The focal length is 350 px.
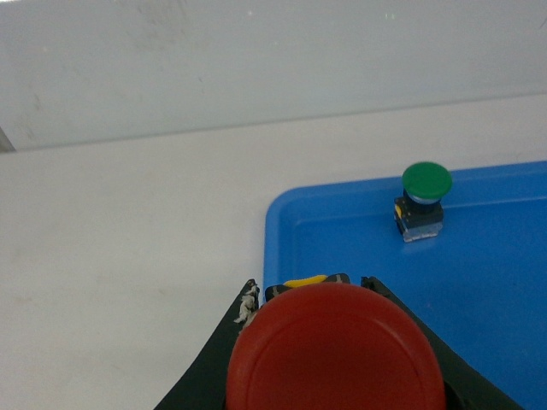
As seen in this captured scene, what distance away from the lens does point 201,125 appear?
1.681ft

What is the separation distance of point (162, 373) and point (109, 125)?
1.280 ft

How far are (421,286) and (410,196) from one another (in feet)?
0.272

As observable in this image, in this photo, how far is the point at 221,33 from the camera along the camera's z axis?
0.425 meters

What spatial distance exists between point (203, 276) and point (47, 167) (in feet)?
1.109

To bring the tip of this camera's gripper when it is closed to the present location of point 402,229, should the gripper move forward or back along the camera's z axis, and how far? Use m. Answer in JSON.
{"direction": "forward", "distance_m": 0.215}

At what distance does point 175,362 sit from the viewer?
11.98 inches

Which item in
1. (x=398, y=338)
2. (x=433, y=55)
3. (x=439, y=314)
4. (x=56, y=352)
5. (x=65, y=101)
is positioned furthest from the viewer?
(x=65, y=101)

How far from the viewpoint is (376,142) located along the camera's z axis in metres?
0.422

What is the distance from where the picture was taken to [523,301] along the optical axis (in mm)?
280

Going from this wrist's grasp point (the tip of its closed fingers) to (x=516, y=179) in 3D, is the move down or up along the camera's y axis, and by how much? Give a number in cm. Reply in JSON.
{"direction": "up", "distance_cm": 5.4}

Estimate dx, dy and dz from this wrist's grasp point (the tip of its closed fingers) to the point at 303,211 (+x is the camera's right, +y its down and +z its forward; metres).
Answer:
(0.016, -0.025, 0.256)

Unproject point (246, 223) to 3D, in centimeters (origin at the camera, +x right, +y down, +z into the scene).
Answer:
(-3.7, 1.1, 38.1)

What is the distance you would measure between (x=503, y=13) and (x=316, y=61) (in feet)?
0.693

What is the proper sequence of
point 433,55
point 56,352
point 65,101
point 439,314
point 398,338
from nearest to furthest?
point 398,338 < point 439,314 < point 56,352 < point 433,55 < point 65,101

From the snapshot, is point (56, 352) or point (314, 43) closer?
point (56, 352)

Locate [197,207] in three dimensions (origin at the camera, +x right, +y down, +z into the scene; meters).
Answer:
(-0.097, -0.007, 0.409)

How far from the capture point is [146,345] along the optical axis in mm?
319

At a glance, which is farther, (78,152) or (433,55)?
(78,152)

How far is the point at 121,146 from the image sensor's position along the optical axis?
508mm

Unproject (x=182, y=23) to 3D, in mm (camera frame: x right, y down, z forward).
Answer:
(-120, -235, 424)

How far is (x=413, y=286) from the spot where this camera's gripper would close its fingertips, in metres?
0.233

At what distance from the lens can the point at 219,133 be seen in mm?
486

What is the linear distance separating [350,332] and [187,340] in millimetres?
288

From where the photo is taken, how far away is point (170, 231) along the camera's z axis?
394mm

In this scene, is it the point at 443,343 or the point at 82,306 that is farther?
the point at 82,306

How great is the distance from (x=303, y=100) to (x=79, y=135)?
359 mm
